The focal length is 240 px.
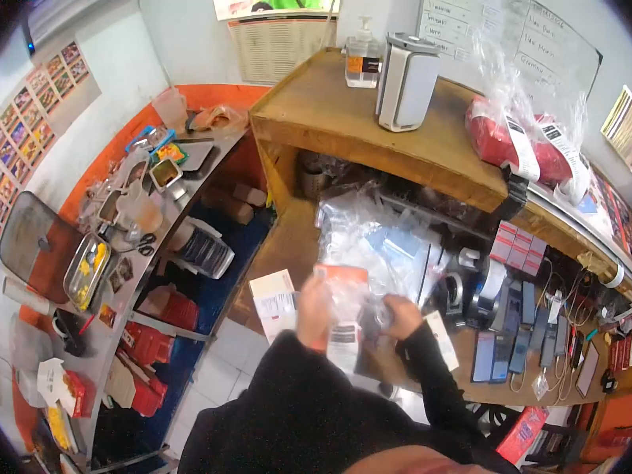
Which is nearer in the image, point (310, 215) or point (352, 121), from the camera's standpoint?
point (352, 121)

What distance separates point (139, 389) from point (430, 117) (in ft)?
5.750

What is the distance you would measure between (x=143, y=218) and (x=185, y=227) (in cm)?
67.4

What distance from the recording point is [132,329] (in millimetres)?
1167

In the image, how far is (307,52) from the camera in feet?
2.207

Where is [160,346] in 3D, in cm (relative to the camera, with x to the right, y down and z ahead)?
(-98.8, 68.4, 117.8)

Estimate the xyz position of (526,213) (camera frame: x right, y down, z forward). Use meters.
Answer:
(0.408, -0.047, 0.334)

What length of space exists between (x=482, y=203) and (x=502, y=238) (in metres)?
0.380

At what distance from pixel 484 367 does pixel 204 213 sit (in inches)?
73.12

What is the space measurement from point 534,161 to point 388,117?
289 mm

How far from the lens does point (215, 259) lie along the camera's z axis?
50.11 inches

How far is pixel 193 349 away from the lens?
1217 millimetres

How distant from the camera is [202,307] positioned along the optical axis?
1295mm

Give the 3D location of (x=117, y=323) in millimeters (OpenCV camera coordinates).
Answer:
(-706, 304, 601)

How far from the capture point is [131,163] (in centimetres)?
84.8

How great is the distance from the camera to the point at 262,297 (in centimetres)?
58.9

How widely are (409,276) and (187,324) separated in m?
1.237

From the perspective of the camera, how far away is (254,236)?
1587mm

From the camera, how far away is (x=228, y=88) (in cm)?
122.7

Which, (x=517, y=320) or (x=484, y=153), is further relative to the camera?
(x=517, y=320)

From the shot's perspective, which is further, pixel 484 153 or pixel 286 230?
pixel 286 230
